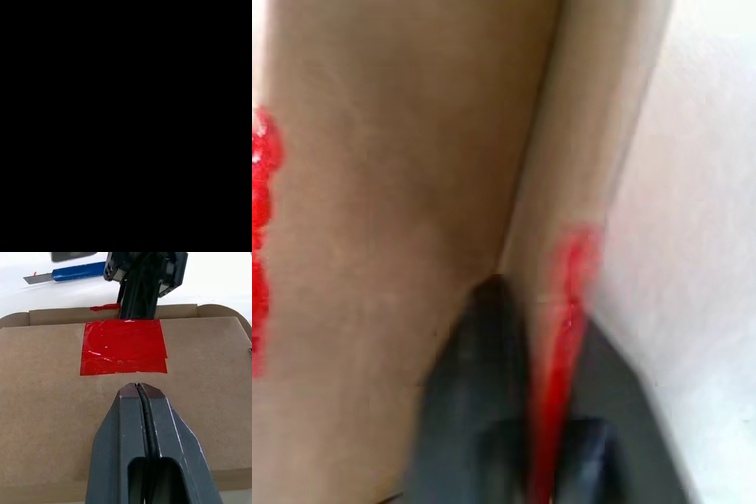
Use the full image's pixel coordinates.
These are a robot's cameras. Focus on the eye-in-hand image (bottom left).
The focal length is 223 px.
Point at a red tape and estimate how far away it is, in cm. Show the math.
Pixel: (124, 347)
Endpoints: (82, 347), (164, 345)
Apparent span = √((164 - 82)² + (347 - 345)²) = 82 px
Physical span ≈ 4.6 cm
Distance from the camera = focal length · physical span / apparent span = 223 · 4.6 / 82 = 12.5 cm
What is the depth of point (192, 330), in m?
0.132
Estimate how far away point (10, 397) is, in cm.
10.7
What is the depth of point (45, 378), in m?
0.114
